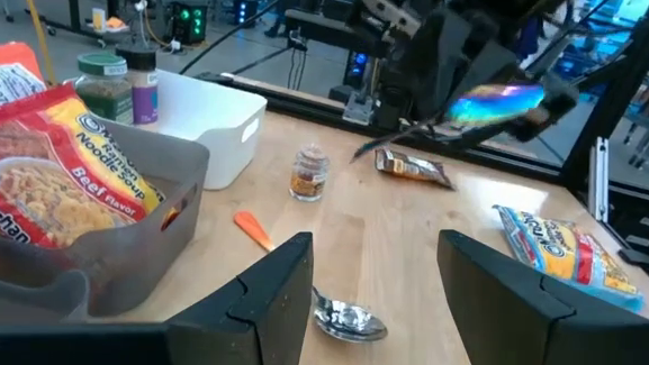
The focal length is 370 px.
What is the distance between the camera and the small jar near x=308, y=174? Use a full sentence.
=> The small jar near x=308, y=174 is at a depth of 41.9 cm.
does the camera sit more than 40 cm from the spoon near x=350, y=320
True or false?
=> false
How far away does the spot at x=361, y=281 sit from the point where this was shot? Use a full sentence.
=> The spot at x=361, y=281 sits 33.2 cm from the camera.
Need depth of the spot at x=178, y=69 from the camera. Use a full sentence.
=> The z-distance from the camera to the spot at x=178, y=69 is 346.7 cm.
